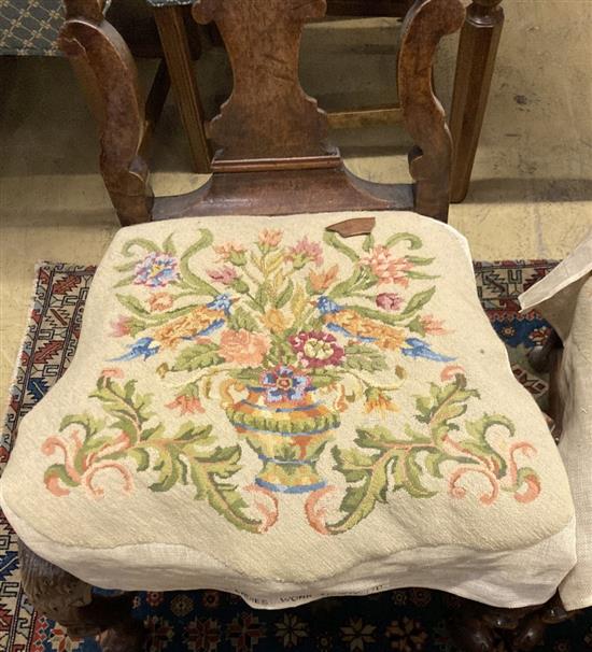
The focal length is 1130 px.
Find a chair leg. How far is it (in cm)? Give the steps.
Location: (184, 80)
Edges: (165, 6), (206, 172)
Span in the image = sqrt((206 - 165)^2 + (172 - 6)^2) = 171 px
Physical span: about 29.0 cm
Depth = focal length * physical span / span in the image = 1130 * 29.0 / 171 = 191.6 cm
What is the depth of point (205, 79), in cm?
234.7
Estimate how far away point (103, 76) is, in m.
1.263
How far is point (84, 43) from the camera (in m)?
1.232
